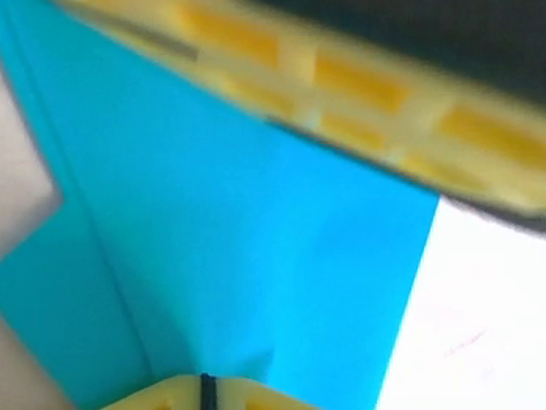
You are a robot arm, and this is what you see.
Let me know the depth of the surface at (32, 305). I need it in inches. Just the number.
Answer: 3.0
The paper seen at (230, 241) vs the surface at (529, 351): is the first one farther from the camera? Yes or no?
Answer: no
What distance is the surface at (75, 94) from the camera at, in inches? Just the number.
Answer: 2.9
Does the surface at (254, 129) fall at a range of less than 6.6 inches from the camera? Yes or no?
Answer: yes
what is distance of the surface at (470, 205) to the camera
I need it in inches. Just the number.
Answer: 3.3
What margin of depth does the surface at (429, 241) have over the surface at (409, 58), in inches? Just the number.
Answer: 3.8
Now find how far the surface at (254, 129) is from the paper seen at (230, 241). I need it in inches. Just the number.
Answer: 0.7
